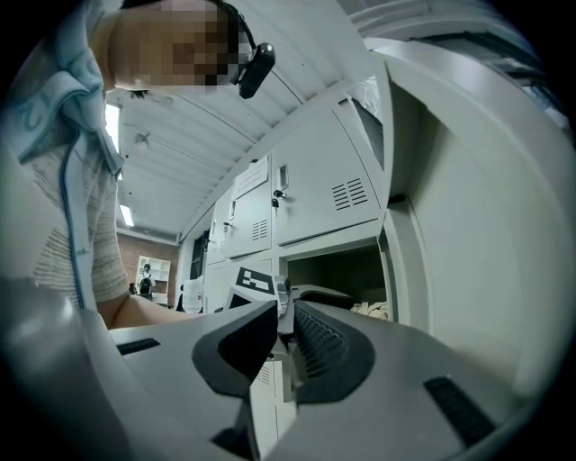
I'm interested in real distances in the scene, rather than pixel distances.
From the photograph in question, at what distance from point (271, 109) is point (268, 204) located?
55.19 inches

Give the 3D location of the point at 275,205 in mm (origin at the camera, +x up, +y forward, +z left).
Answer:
(72, 370, 30)

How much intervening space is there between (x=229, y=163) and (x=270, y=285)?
6.903 ft

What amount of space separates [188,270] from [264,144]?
158.47 inches

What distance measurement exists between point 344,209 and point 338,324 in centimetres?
24.5

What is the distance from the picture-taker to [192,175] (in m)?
1.86

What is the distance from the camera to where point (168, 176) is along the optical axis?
1.76 metres

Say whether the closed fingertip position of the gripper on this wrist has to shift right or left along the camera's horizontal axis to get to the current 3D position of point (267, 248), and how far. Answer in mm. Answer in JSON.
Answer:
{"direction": "left", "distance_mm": 49}

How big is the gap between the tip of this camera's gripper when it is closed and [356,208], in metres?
0.23

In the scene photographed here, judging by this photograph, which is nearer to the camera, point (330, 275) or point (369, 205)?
point (369, 205)

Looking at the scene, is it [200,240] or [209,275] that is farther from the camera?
[200,240]

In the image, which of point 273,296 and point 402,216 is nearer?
point 402,216

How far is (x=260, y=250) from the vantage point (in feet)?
1.36

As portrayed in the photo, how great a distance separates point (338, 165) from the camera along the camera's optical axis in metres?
0.30

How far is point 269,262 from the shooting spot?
0.38 meters

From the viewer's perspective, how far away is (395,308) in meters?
0.17

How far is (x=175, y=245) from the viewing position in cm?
379.5

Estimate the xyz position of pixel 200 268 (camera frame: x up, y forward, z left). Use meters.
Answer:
(-0.939, 3.041, 2.187)

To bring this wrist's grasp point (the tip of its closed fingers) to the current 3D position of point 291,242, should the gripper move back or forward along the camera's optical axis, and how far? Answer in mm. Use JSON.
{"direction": "forward", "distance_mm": 241}

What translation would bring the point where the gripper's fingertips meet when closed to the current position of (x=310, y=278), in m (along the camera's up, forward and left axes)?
(-0.114, 0.359, -0.090)

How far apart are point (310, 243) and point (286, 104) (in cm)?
156.7

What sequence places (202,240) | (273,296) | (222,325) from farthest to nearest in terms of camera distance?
(202,240) → (273,296) → (222,325)

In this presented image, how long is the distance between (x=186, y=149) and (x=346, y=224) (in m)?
2.17

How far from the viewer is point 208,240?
2.498ft

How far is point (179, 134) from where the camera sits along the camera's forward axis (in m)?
1.20

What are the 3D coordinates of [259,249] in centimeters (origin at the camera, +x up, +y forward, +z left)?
(-5.7, 41.6, 8.5)

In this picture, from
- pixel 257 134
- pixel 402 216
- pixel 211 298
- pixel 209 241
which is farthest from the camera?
pixel 257 134
